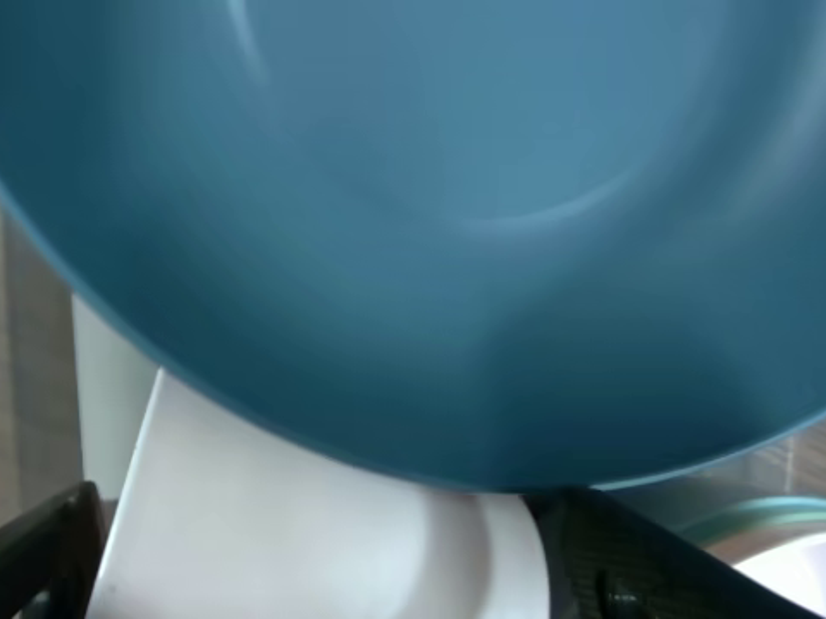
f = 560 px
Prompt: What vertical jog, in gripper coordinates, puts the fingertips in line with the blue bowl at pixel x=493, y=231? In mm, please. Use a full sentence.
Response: For the arm to point straight at the blue bowl at pixel x=493, y=231, its up/down shift in the gripper frame is 31 mm up.

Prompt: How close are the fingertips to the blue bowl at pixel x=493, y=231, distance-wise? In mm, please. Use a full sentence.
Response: The Euclidean distance from the gripper fingertips to the blue bowl at pixel x=493, y=231 is 78 mm.

